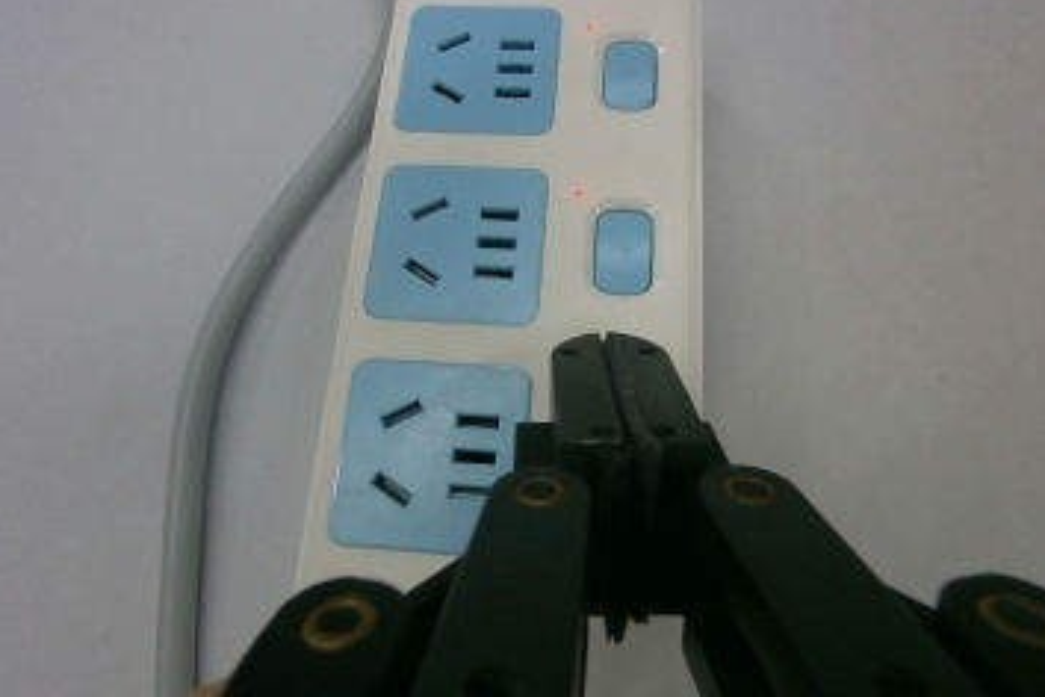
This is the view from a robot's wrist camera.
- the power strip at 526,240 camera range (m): 0.129
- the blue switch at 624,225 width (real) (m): 0.011
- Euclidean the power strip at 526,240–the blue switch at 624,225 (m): 0.020
